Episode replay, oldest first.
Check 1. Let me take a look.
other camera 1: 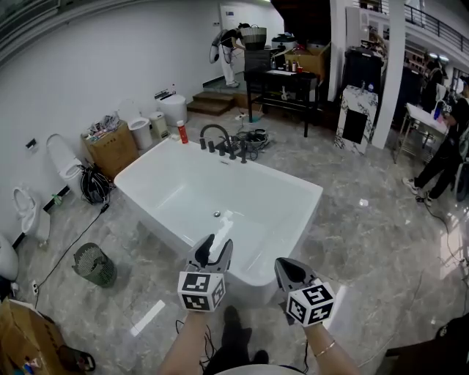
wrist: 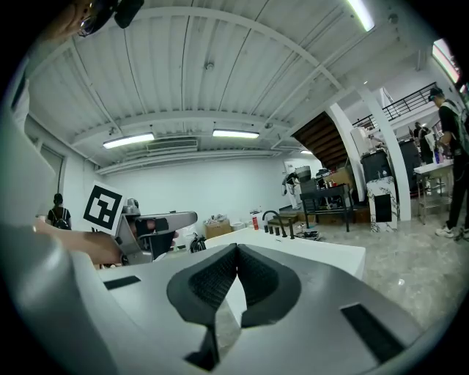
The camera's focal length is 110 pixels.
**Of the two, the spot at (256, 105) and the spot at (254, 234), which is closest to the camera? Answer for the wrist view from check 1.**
the spot at (254, 234)

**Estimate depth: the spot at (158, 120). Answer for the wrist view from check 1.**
211 cm

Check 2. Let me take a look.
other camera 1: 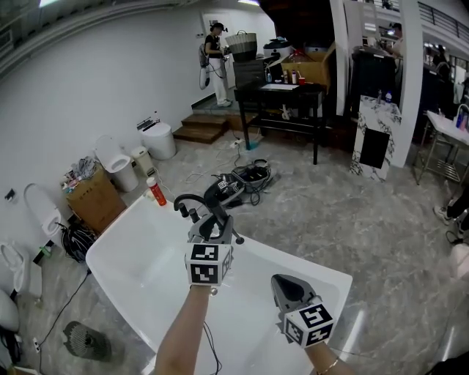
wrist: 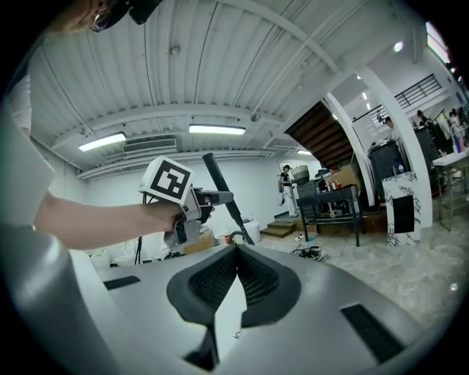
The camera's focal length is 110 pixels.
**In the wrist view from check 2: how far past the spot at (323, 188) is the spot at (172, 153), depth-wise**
80 cm

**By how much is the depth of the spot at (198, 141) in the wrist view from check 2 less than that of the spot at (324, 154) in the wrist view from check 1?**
70 cm

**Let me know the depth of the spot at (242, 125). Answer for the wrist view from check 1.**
346 cm

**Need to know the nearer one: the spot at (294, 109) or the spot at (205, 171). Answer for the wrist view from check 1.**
the spot at (294, 109)

